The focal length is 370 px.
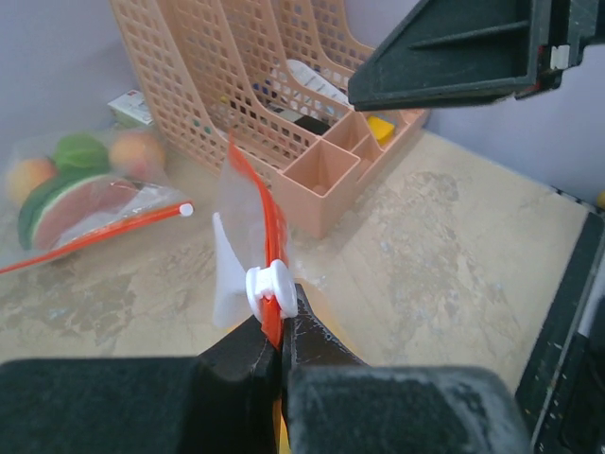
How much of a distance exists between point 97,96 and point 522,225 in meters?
0.689

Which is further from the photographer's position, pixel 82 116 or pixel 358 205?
pixel 82 116

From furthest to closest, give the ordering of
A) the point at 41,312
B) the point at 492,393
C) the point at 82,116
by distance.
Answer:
the point at 82,116
the point at 41,312
the point at 492,393

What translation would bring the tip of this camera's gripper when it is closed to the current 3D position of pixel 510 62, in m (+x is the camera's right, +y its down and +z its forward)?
(0.098, -0.099, 0.013)

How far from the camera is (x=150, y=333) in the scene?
417mm

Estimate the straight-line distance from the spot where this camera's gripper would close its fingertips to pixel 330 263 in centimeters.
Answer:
33.1

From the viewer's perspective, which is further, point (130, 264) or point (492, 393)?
point (130, 264)

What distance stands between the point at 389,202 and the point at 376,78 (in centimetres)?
37.1

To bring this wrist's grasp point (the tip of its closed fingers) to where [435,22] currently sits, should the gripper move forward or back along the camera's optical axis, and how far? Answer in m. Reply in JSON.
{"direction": "forward", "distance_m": 0.019}

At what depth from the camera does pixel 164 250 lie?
1.584ft

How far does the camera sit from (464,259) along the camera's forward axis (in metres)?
0.484

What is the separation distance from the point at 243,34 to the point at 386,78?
46.4cm

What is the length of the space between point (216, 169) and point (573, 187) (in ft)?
1.824

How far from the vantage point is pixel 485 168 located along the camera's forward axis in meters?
0.584

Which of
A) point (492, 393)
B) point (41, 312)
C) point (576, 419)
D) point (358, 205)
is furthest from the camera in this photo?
point (358, 205)

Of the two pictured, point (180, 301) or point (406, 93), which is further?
point (180, 301)

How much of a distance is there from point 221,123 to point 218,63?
10.6 centimetres

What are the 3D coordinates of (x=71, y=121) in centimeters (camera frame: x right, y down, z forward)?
(-37.8, -17.4, 58.2)

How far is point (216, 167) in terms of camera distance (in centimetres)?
54.2

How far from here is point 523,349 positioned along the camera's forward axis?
1.362 ft

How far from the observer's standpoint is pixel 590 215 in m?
0.535

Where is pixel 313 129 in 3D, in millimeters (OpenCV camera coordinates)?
(9, -149, 542)

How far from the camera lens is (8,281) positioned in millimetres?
451

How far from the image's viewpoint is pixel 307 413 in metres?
0.030

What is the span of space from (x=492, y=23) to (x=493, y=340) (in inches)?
14.36

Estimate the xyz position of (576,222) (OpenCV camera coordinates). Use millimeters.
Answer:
(388, -11, 525)

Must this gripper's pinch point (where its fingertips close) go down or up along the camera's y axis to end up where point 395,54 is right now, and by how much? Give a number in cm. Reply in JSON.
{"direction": "up", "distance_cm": 10.9}
